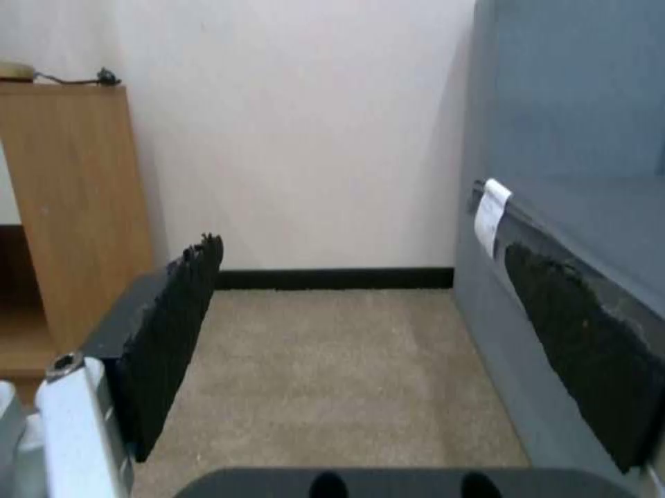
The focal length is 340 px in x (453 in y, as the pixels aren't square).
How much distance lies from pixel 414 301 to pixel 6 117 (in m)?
0.887

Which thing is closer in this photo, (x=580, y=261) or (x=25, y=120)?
(x=580, y=261)

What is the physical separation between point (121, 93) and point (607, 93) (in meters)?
1.052

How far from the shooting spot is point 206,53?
33.80 inches

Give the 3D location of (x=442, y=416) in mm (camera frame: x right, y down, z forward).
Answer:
(205, 235, 626)

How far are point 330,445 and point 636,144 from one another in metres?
0.749

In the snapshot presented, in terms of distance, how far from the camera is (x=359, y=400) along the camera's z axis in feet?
2.160

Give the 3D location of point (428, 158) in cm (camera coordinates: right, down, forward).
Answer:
(25.7, -18.2, 90.3)

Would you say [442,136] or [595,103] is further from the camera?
[442,136]

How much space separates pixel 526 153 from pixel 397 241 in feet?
1.206

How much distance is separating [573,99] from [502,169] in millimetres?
164

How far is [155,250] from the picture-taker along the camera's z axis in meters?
0.986

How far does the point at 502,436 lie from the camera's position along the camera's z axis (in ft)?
1.919

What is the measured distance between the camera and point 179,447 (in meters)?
0.575

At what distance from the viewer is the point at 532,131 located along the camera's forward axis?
0.705 m

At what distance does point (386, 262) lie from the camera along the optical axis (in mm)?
984

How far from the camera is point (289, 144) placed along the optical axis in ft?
2.976

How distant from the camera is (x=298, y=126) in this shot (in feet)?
2.937

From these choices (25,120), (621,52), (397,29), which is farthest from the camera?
(397,29)

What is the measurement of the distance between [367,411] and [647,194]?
21.18 inches

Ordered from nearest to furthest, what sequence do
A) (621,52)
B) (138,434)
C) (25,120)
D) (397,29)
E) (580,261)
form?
(138,434) → (580,261) → (25,120) → (621,52) → (397,29)

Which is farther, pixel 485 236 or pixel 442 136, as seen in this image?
pixel 442 136

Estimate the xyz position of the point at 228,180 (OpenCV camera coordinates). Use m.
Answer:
(-0.289, -0.142, 0.934)
